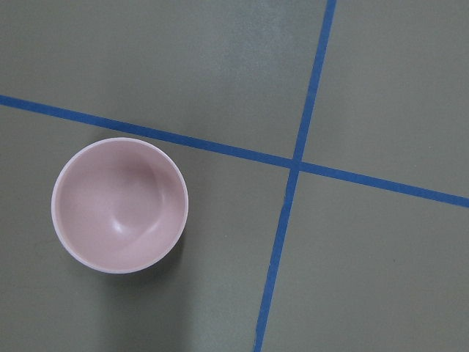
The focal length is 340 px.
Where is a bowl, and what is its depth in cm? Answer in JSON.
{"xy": [119, 202], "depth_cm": 36.2}
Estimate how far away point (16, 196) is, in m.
0.363
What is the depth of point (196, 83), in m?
0.371
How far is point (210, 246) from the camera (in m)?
0.369
